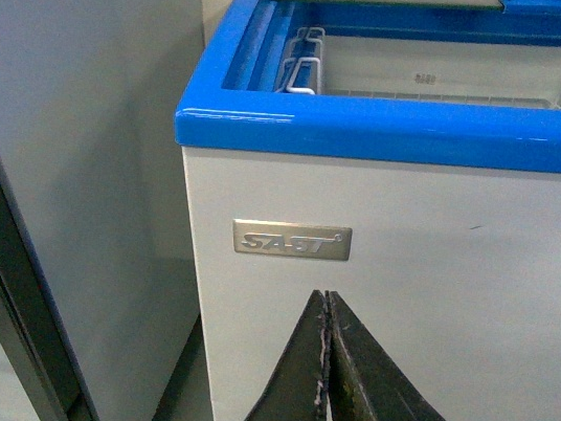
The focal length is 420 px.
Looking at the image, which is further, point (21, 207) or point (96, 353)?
point (96, 353)

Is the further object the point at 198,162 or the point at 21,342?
the point at 21,342

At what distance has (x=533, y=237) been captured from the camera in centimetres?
24.3

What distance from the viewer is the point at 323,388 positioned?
0.224ft

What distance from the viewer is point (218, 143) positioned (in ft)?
0.77

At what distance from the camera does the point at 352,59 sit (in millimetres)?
681

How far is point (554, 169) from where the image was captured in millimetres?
218

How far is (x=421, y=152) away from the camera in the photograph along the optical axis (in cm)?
22.1

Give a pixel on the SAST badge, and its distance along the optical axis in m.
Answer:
[293,239], 0.262 m

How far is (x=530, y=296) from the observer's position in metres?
0.27

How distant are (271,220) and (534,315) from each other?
18.7 centimetres

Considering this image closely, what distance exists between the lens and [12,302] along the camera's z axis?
1.378 ft

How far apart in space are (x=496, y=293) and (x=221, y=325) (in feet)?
0.63

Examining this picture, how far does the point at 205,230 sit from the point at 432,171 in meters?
0.14

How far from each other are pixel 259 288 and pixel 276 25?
0.769ft

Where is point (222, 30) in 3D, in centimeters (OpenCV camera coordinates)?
(-4.2, -13.0, 30.3)

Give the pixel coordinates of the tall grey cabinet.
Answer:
[77,170]

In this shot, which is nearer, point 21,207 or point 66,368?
point 21,207

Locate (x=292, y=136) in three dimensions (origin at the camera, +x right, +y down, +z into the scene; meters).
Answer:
(0.006, -0.040, 0.225)
